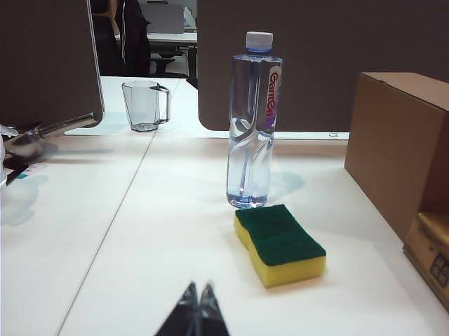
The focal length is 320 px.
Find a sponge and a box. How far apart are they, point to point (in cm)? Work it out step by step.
Sponge: pixel (285, 255), depth ≈ 32.9 cm
Box: pixel (398, 145), depth ≈ 41.0 cm
Difference in the image plane ≈ 19.8 cm
Depth difference = 41.0 - 32.9 = 8.1 cm
Straight-line distance = sqrt(difference in the image plane^2 + depth difference^2) = sqrt(19.8^2 + 8.1^2) = 21.4 cm
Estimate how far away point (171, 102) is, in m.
1.010
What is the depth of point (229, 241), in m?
0.391
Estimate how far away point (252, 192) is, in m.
0.453
